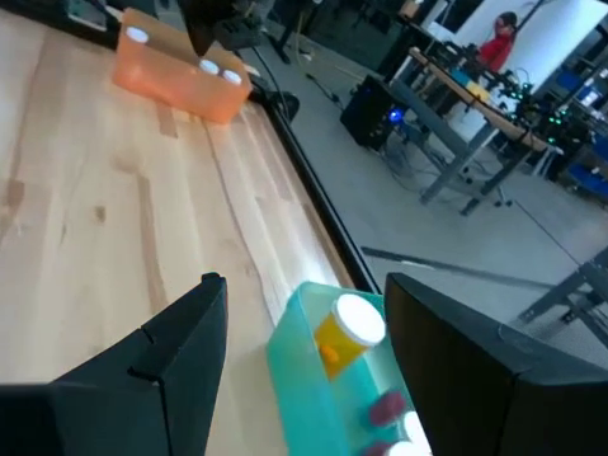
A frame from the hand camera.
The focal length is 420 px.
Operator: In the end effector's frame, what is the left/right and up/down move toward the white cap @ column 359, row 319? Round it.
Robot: right by 2 in, then down by 5 in
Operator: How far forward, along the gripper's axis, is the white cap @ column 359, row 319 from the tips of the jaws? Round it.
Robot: roughly 8 in
